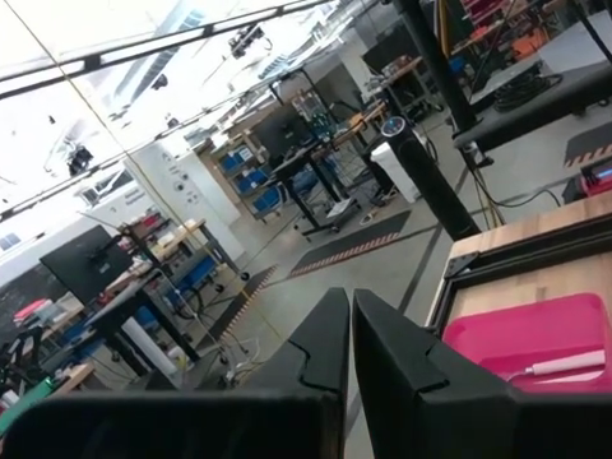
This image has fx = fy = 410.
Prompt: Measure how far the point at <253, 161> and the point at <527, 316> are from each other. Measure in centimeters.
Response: around 521.9 cm

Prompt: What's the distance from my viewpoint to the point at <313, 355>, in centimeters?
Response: around 6.8 cm

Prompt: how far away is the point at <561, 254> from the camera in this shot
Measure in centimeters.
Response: around 61.7 cm

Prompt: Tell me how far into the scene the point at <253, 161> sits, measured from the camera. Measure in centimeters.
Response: around 552.2 cm

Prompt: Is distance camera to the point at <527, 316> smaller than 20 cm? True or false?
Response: false

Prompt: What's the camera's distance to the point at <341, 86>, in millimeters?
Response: around 5387 mm

